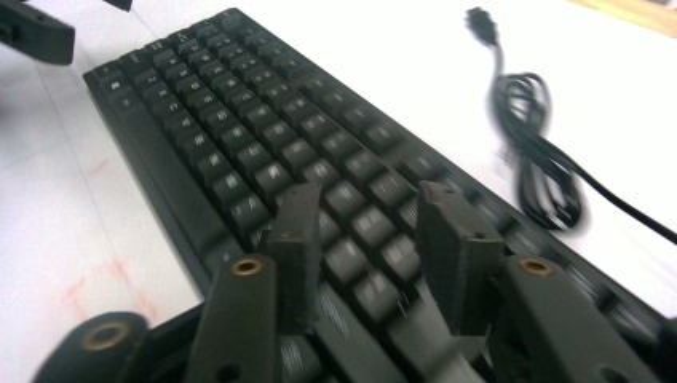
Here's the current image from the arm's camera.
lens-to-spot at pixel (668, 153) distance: 191 millimeters.
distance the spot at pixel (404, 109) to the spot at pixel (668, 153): 148 millimeters.
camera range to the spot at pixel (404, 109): 224 millimeters.
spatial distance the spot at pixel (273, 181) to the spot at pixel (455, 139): 111 millimeters.
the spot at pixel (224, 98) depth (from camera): 211 millimeters.
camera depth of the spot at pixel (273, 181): 167 millimeters.
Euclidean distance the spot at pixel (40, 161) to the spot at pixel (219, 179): 133 millimeters.
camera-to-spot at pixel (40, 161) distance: 213 millimeters.
